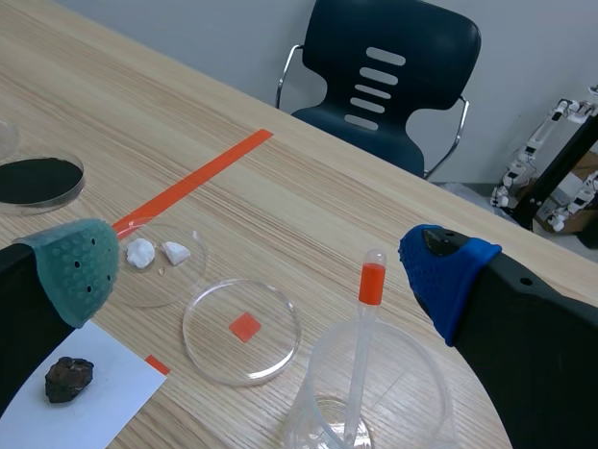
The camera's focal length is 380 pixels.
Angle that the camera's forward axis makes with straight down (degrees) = 47°
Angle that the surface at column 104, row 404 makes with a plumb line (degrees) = 90°
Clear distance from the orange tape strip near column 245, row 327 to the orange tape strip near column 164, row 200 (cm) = 13.7 cm
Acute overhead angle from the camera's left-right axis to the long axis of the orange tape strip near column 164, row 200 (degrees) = 58°
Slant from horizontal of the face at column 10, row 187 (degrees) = 1°
